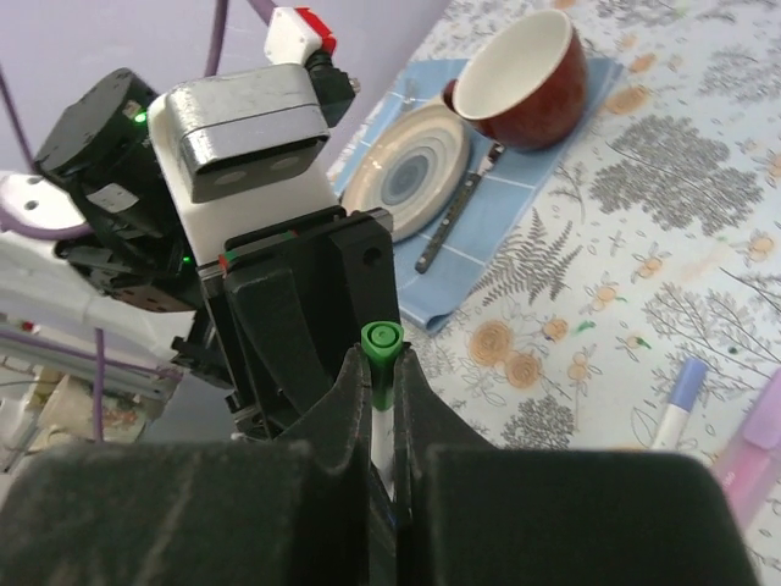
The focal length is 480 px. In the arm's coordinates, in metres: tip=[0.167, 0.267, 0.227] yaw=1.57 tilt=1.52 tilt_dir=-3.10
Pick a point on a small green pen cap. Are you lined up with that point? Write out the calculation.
Small green pen cap: at (381, 336)
Spot straight below the gripper: (634, 492)
Offset right in the image ≈ 0.009 m (measured in the arm's xy plane; from this camera angle, the point appears left of the landing spot)
Offset up in the image ≈ -0.001 m
Image right, in the arm's axes = (cos(yaw), sin(yaw)) = (cos(1.57), sin(1.57)) = (0.001, 1.000)
Image up, in the arm's axes = (-sin(yaw), cos(yaw)) = (-1.000, 0.001)
Move = offset right · image right + offset up · image up = 0.009 · (0.001, 1.000) + (-0.001) · (-1.000, 0.001) = (0.001, 0.009) m
New position = tip + move = (0.167, 0.267) + (0.001, 0.009) = (0.168, 0.276) m
Distance to move = √(0.001² + 0.009²) = 0.009 m
Lined up (within 0.02 m)? 0.009 < 0.02, so yes
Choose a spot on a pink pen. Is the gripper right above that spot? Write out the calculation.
Pink pen: at (747, 470)
Spot straight below the gripper: (634, 492)
Offset right in the image ≈ 0.059 m
Offset up in the image ≈ -0.003 m
Image right, in the arm's axes = (cos(yaw), sin(yaw)) = (cos(1.57), sin(1.57)) = (0.001, 1.000)
Image up, in the arm's axes = (-sin(yaw), cos(yaw)) = (-1.000, 0.001)
Move = offset right · image right + offset up · image up = 0.059 · (0.001, 1.000) + (-0.003) · (-1.000, 0.001) = (0.003, 0.059) m
New position = tip + move = (0.167, 0.267) + (0.003, 0.059) = (0.170, 0.326) m
Distance to move = √(0.003² + 0.059²) = 0.059 m
Lined up (within 0.02 m)? 0.059 ≥ 0.02, so no
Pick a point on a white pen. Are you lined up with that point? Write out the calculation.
White pen: at (681, 399)
Spot straight below the gripper: (634, 492)
Offset right in the image ≈ 0.043 m
Offset up in the image ≈ 0.041 m
Image right, in the arm's axes = (cos(yaw), sin(yaw)) = (cos(1.57), sin(1.57)) = (0.001, 1.000)
Image up, in the arm's axes = (-sin(yaw), cos(yaw)) = (-1.000, 0.001)
Move = offset right · image right + offset up · image up = 0.043 · (0.001, 1.000) + 0.041 · (-1.000, 0.001) = (-0.041, 0.043) m
New position = tip + move = (0.167, 0.267) + (-0.041, 0.043) = (0.126, 0.310) m
Distance to move = √((-0.041)² + 0.043²) = 0.059 m
Lined up (within 0.02 m)? 0.059 ≥ 0.02, so no
